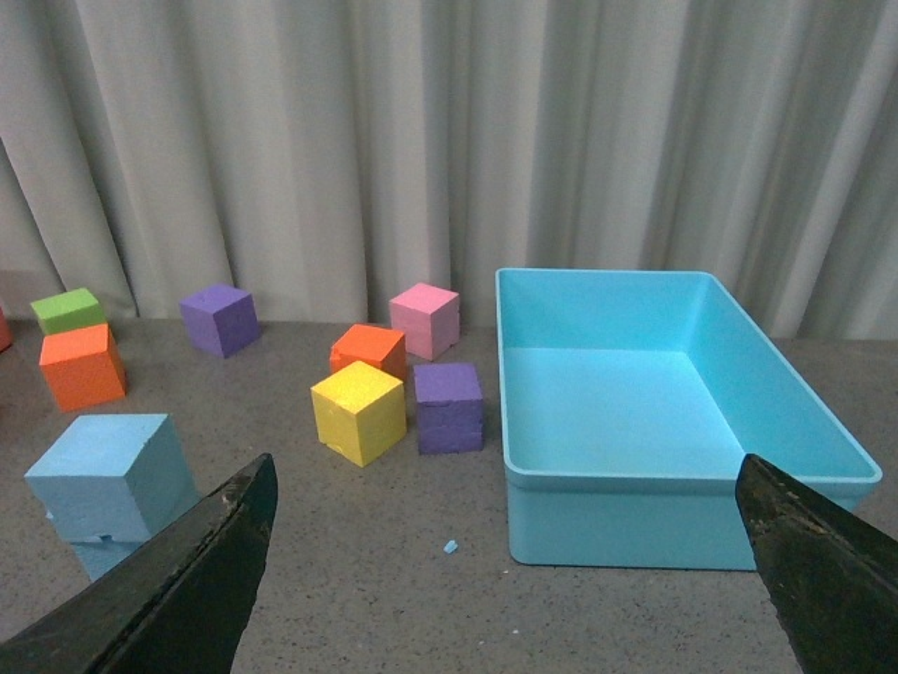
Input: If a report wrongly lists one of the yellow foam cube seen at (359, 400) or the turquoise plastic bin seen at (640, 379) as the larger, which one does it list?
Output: The yellow foam cube
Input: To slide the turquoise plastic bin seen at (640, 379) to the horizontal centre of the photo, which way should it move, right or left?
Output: Left
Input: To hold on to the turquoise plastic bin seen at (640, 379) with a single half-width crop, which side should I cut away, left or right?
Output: Left
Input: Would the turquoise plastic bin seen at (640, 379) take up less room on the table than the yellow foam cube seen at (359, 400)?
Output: No
